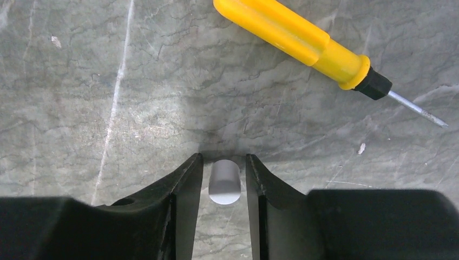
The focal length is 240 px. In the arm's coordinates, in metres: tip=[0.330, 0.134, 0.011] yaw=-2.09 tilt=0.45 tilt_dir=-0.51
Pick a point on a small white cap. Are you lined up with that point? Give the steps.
Small white cap: at (225, 177)
Going straight down, the gripper lands at: (224, 158)
Error right in the picture ≈ 0.001 m
Error up in the picture ≈ -0.003 m
Picture right, in the arm's axes = (cos(yaw), sin(yaw)) = (cos(-2.09), sin(-2.09)) = (-0.496, -0.868)
Picture up, in the arm's axes = (-sin(yaw), cos(yaw)) = (0.868, -0.496)
Move = error right × picture right + error up × picture up = 0.001 × (-0.496, -0.868) + (-0.003) × (0.868, -0.496) = (-0.003, 0.001) m
Goal = tip + move = (0.330, 0.134) + (-0.003, 0.001) = (0.327, 0.135) m
Distance to move = √((-0.003)² + 0.001²) = 0.003 m
Lined up (within 0.02 m)? 0.003 < 0.02, so yes
